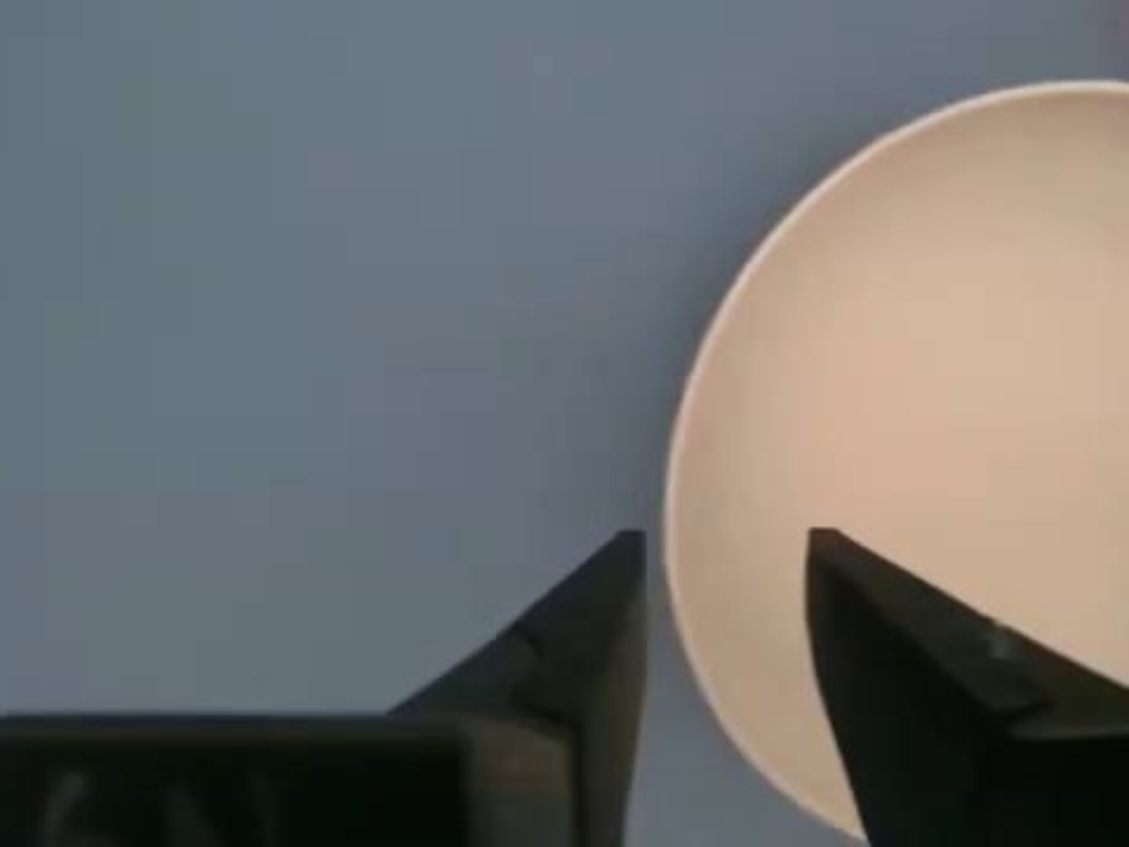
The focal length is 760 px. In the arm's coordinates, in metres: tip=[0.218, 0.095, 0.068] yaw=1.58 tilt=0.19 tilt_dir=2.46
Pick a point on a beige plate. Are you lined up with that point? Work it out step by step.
Beige plate: pixel (1047, 375)
Where the gripper would land: (672, 461)
Error right in the picture ~ 0.089 m
Error up in the picture ~ 0.016 m
Picture right, in the arm's axes = (cos(yaw), sin(yaw)) = (cos(1.58), sin(1.58)) = (-0.009, 1.000)
Picture up, in the arm's axes = (-sin(yaw), cos(yaw)) = (-1.000, -0.009)
Move = error right * picture right + error up * picture up = 0.089 * (-0.009, 1.000) + 0.016 * (-1.000, -0.009) = (-0.017, 0.089) m
New position = tip + move = (0.218, 0.095) + (-0.017, 0.089) = (0.201, 0.184) m
Distance to move = sqrt((-0.017)**2 + 0.089**2) = 0.091 m
Lined up (within 0.02 m)? 0.091 >= 0.02, so no
